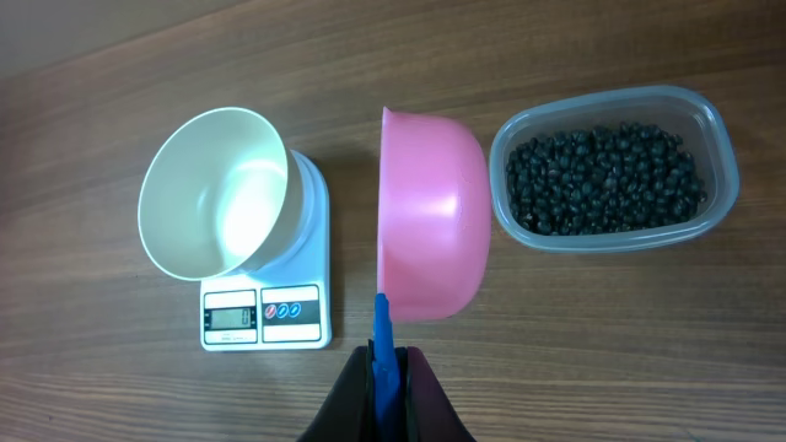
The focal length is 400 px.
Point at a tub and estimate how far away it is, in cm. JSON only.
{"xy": [725, 152], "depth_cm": 26.8}
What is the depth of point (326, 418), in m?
0.061
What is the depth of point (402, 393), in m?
0.076
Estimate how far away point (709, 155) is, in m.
0.282
